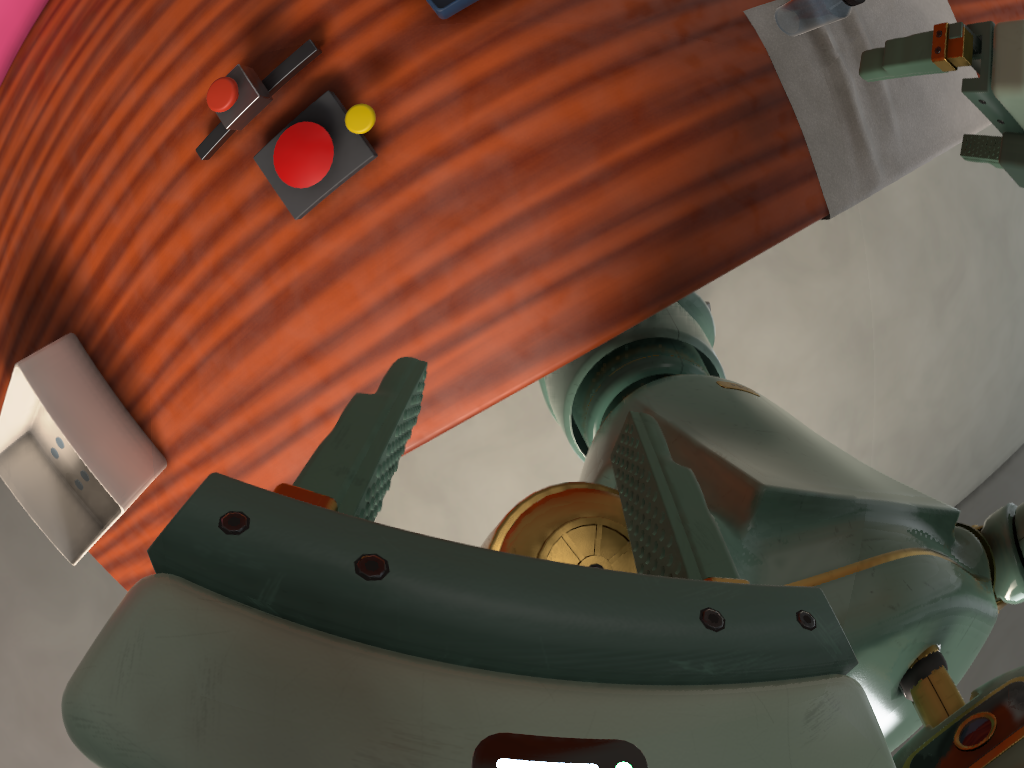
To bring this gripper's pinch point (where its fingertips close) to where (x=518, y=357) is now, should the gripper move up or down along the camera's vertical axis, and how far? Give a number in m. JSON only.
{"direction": "up", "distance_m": 0.039}

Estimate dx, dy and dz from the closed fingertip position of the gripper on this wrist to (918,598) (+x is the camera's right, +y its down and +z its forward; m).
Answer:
(0.237, 0.118, 0.024)

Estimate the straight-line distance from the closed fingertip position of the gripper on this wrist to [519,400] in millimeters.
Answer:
1235

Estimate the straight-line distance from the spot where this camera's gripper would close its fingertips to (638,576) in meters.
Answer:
0.09

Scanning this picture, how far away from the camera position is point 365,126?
0.37 metres

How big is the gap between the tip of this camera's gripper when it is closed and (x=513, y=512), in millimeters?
96

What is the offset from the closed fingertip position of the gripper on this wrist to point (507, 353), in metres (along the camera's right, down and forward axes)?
(-0.009, -0.043, 0.360)

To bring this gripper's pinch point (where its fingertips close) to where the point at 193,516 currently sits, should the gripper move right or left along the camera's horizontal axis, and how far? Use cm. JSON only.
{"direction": "left", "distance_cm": 4.9}

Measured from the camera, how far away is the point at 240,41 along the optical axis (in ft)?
1.15

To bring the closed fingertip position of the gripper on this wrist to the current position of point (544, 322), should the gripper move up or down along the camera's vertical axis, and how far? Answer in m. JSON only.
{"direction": "up", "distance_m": 0.076}

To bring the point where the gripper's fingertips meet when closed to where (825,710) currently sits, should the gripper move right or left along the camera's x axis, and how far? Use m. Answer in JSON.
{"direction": "right", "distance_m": 0.041}

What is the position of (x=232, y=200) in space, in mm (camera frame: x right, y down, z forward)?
(-321, -211, 433)

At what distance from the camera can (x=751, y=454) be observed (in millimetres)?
336

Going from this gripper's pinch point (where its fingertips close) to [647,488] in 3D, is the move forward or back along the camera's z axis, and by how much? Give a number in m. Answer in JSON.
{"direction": "back", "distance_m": 0.035}

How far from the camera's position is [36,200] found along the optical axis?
401 millimetres

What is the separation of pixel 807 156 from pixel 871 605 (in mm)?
461

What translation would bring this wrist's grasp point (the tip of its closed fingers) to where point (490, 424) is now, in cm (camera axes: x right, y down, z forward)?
(-7.0, 11.6, 127.1)

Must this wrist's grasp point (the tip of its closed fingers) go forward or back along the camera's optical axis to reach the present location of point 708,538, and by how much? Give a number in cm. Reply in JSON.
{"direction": "back", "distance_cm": 5.6}

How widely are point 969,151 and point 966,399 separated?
211.5cm

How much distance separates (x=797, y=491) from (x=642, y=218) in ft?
1.03
